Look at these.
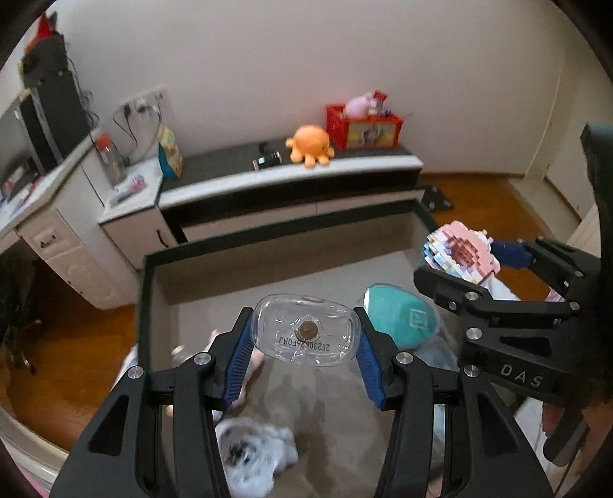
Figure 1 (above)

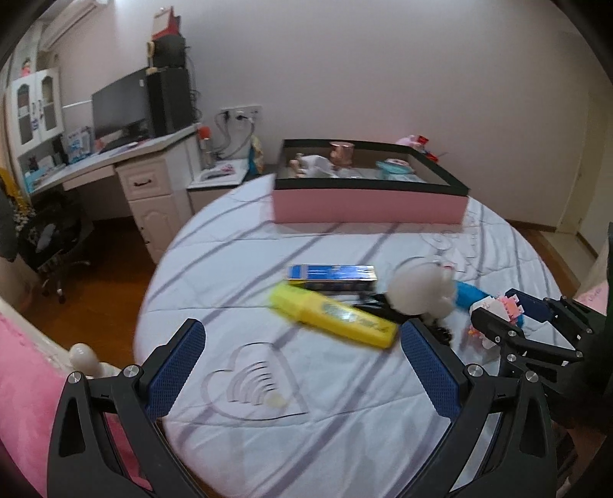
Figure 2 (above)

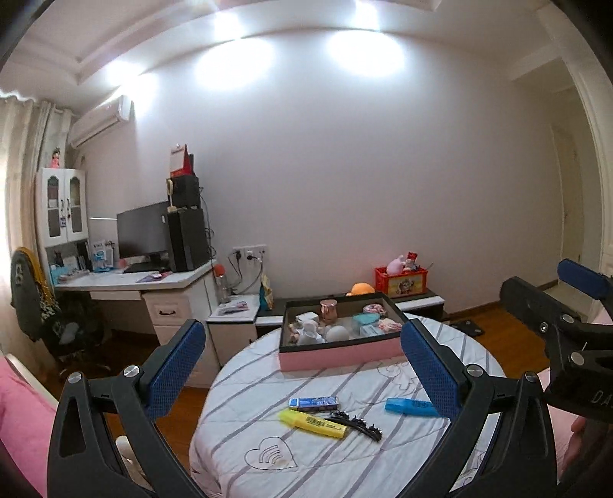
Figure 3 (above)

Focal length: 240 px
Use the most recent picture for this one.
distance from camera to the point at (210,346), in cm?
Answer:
It's 128 cm away.
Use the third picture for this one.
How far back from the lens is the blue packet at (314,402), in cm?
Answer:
About 32 cm from the camera.
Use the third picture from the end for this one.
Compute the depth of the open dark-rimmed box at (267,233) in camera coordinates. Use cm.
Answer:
Its depth is about 20 cm.
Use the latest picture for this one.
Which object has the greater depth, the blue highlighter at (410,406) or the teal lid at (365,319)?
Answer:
The teal lid lies farther out.
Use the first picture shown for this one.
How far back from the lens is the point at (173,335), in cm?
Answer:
Its depth is about 19 cm.
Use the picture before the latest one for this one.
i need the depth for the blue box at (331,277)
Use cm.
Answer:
About 21 cm from the camera.
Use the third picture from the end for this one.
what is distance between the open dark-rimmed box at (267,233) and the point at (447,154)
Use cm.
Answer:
Straight line: 179 cm.
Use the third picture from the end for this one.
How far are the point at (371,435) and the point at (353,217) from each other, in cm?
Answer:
Approximately 19 cm.
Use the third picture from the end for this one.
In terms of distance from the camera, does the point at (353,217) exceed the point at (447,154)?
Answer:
nope
